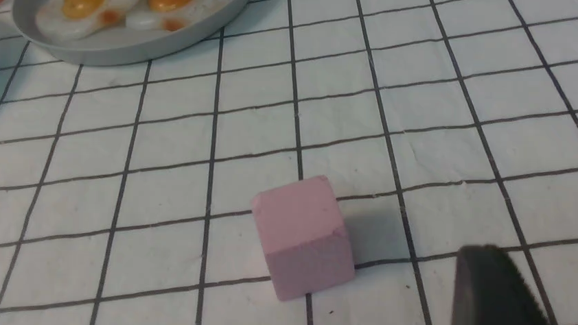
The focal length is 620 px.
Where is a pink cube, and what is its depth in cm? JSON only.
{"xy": [302, 236], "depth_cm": 24.9}
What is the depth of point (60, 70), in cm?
42.6
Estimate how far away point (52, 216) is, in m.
0.33
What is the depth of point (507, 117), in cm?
33.0
